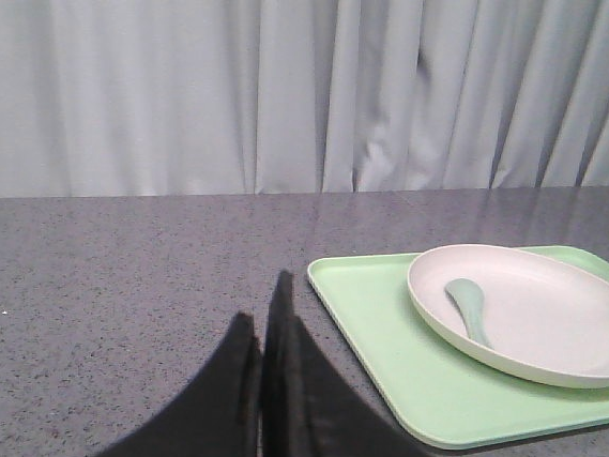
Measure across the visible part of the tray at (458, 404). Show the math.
True size ≈ 26.4 cm
Edges: (308, 272), (546, 434)
Size in pixels = √((546 - 308)² + (434 - 272)²) = 288 px
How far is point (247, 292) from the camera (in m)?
0.54
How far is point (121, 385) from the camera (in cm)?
39.9
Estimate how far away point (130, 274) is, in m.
0.55
